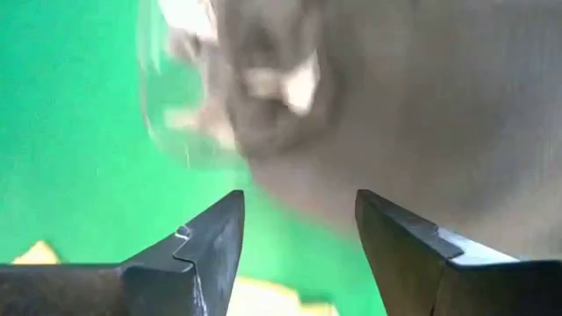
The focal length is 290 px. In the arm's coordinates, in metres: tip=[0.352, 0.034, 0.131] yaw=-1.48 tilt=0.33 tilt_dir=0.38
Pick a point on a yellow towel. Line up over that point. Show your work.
Yellow towel: at (260, 298)
Where the gripper would land: (308, 173)
Offset right in the picture: about -0.043 m
Offset up in the picture: about -0.115 m
Picture right, in the arm's axes = (cos(yaw), sin(yaw)) = (cos(-1.48), sin(-1.48)) = (0.091, -0.996)
Picture up, in the arm's axes = (-sin(yaw), cos(yaw)) = (0.996, 0.091)
Move = offset right * picture right + offset up * picture up = -0.043 * (0.091, -0.996) + (-0.115) * (0.996, 0.091) = (-0.118, 0.032) m
New position = tip + move = (0.352, 0.034) + (-0.118, 0.032) = (0.234, 0.066) m
Length of the move = sqrt((-0.118)^2 + 0.032^2) = 0.122 m
Lined up to begin with (within 0.02 m)? 0.122 >= 0.02, so no
